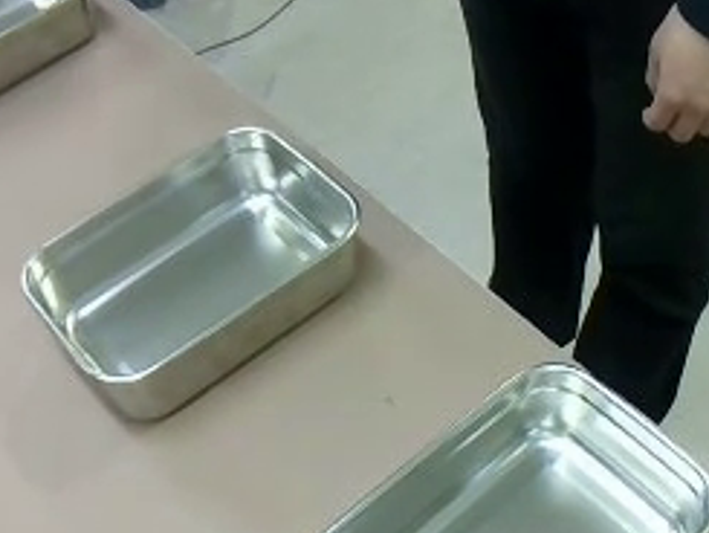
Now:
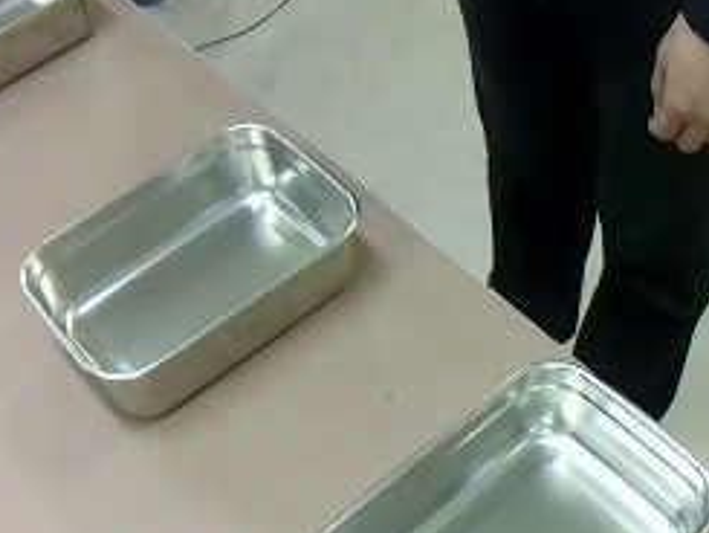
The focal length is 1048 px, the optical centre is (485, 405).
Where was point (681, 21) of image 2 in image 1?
[675, 14]
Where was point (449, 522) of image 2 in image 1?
[450, 525]
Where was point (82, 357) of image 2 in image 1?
[83, 360]
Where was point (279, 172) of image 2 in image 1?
[280, 175]
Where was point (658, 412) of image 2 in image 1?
[658, 415]
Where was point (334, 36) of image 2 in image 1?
[334, 39]
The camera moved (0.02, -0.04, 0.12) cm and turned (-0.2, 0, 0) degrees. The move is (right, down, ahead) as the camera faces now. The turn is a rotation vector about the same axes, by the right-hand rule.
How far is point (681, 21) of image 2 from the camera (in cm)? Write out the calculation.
Same point in image 1: (675, 14)
Lens distortion: too large to triangulate
Depth ≈ 74.8 cm
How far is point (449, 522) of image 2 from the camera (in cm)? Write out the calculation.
Same point in image 1: (450, 525)
Lens distortion: small
Without the rotation = (450, 525) rotated by (0.2, 0, 0) degrees = (450, 521)
Parallax in x = 450 - 449 = 1 px, too small to triangulate
Depth ≈ 54.0 cm
